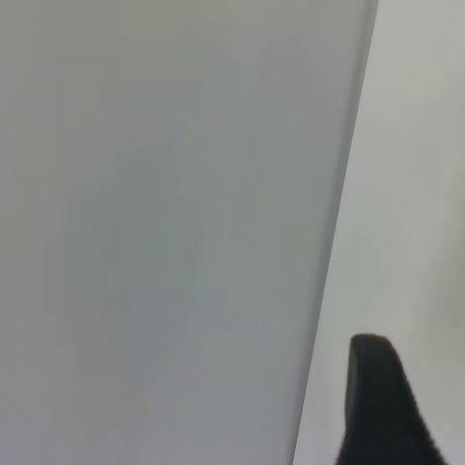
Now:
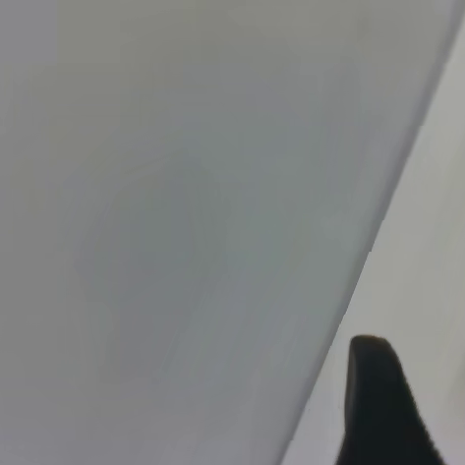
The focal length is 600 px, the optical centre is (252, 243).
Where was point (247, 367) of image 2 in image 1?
[231, 367]
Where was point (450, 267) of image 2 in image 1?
[427, 221]
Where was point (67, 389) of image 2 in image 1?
[35, 445]
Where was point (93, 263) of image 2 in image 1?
[28, 304]
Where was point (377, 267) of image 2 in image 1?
[347, 233]
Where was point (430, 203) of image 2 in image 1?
[391, 154]
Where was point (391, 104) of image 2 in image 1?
[327, 50]
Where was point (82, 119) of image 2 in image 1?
out of view
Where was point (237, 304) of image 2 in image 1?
[205, 305]
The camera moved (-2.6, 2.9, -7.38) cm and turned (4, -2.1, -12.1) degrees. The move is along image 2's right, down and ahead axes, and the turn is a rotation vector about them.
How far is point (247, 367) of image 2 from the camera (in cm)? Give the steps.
Same point in image 1: (231, 367)
Lens distortion: small
With the camera's turn undone = (231, 367) rotated by (-4, 2.1, 12.1) degrees = (222, 406)
Disparity in y = 406 - 367 = 39 px
Pixels from centre = 406 - 243 = 163 px
Depth = (focal length * move down - pixels from centre * move ahead) / disparity = (600 * 2.9 - 163 * (-7.38)) / 39 = (1740 - (-1202.94)) / 39 = 2942.94 / 39 = 75.5 cm
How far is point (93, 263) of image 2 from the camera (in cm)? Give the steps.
Same point in image 1: (28, 304)
Lens distortion: small
With the camera's turn undone = (28, 304) rotated by (-4, 2.1, 12.1) degrees = (39, 299)
Disparity in x = 39 - 93 = -54 px
Pixels from centre = 39 - 252 = -213 px
Depth = (focal length * move right - pixels from centre * move ahead) / disparity = (600 * (-2.6) - (-213) * (-7.38)) / (-54) = (-1560 - 1571.94) / (-54) = -3131.94 / (-54) = 58.0 cm
